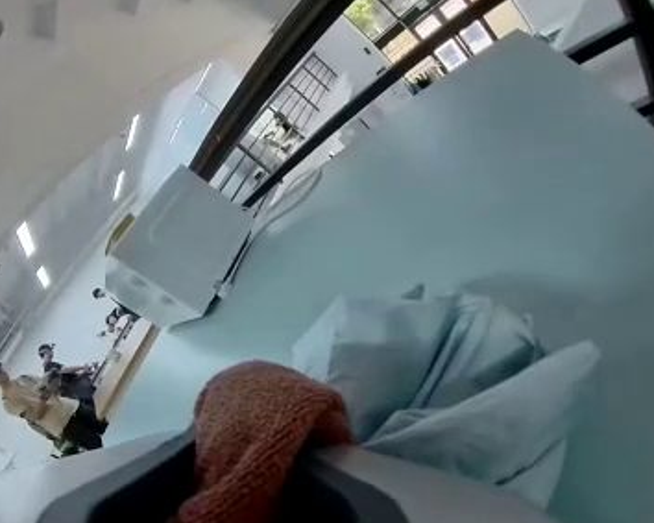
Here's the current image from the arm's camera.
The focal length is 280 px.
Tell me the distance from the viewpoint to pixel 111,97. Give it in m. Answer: 2.451 m
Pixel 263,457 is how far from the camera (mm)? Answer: 67 mm
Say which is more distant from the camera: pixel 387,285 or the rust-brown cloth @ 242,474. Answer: Pixel 387,285
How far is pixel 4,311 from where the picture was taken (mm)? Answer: 3112 mm
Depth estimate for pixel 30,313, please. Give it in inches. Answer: 138.4 in
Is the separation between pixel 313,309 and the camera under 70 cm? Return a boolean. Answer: True
